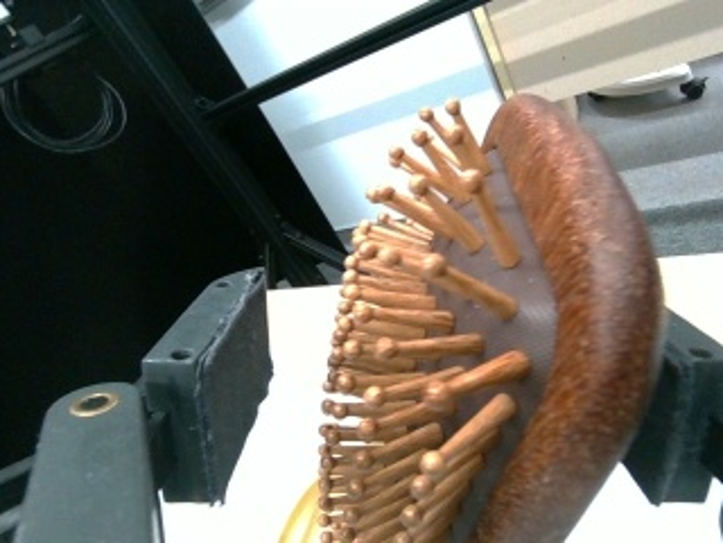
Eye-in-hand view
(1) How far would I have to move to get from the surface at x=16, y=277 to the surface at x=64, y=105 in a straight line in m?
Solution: The distance is about 0.45 m.
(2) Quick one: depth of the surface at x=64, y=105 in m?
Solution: Close to 1.24 m.
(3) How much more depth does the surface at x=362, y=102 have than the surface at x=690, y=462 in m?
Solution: Roughly 1.34 m.
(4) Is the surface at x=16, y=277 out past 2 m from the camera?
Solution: no
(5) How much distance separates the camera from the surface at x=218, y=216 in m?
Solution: About 1.54 m from the camera.
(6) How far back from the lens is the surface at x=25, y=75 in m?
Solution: The camera is 1.15 m from the surface at x=25, y=75.
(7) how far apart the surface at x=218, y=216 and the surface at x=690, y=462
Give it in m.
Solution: roughly 1.56 m
